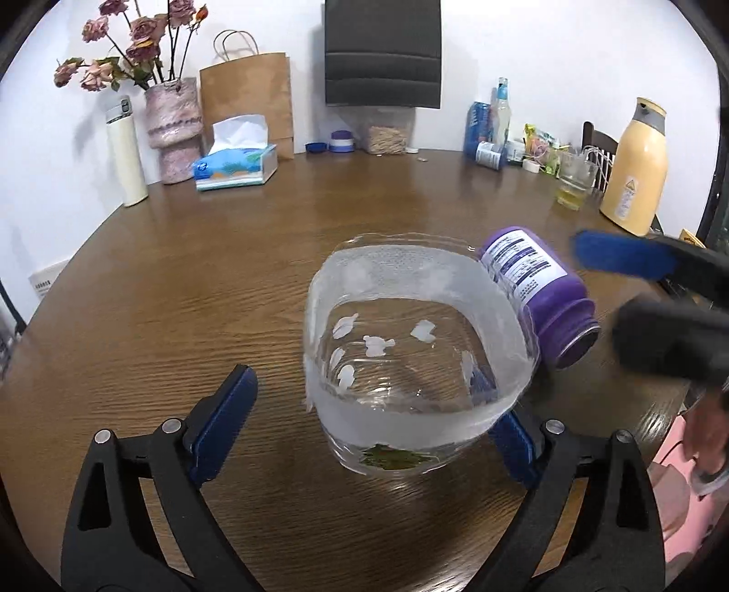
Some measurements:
Operator: Do you have the brown table in sight? Answer yes or no.
Robot: Yes
Operator: From where the camera stands, is the spot at pixel (x=573, y=377) or the tissue box closer? Don't guess: give "can't see it" if it isn't shown.
Robot: The spot at pixel (x=573, y=377)
Operator: In this picture, how far from the camera is the spot at pixel (x=463, y=137) (millimetres)?
Robot: 724 millimetres
Operator: Where in the image do you see a purple bottle, and how far from the camera (in millimetres)? Don't guess: give "can't see it" if it isn't shown.
Robot: (x=542, y=292), 139 millimetres
Operator: Point to the paper bag. Don't guess: give "can't see it" if it isn't shown.
Robot: (x=248, y=96)
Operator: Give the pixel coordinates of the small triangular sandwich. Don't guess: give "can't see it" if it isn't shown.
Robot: can't see it
Operator: Tell me whether the spot at pixel (x=217, y=366) is closer to the camera than the spot at pixel (x=182, y=286). Answer yes or no.
Robot: Yes
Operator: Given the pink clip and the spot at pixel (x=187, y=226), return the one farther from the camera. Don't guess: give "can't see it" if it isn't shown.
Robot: can't see it
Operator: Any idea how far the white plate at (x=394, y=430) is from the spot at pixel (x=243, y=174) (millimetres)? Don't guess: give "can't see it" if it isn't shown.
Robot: can't see it
